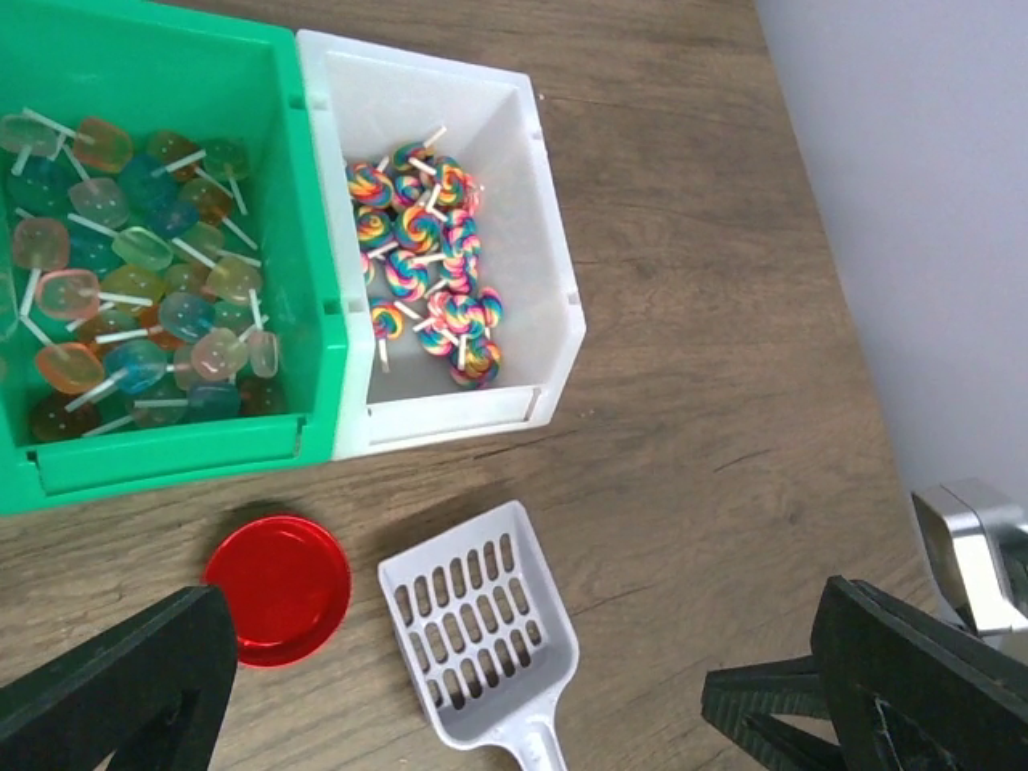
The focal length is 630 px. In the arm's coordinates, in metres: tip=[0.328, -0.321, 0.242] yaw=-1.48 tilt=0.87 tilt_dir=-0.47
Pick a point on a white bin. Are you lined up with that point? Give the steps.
White bin: at (376, 97)
Going straight down, the gripper lands at: (257, 584)
Gap right in the picture ≈ 0.023 m
Gap up in the picture ≈ 0.229 m
Picture right, in the arm's axes = (cos(yaw), sin(yaw)) = (cos(-1.48), sin(-1.48)) = (0.091, -0.996)
Picture up, in the arm's axes = (-sin(yaw), cos(yaw)) = (0.996, 0.091)
Move = gap right × picture right + gap up × picture up = 0.023 × (0.091, -0.996) + 0.229 × (0.996, 0.091) = (0.230, -0.002) m
Goal = tip + move = (0.328, -0.321) + (0.230, -0.002) = (0.558, -0.323) m
Length of the move = √(0.230² + (-0.002)²) = 0.230 m
Lined up (within 0.02 m)? 0.230 ≥ 0.02, so no
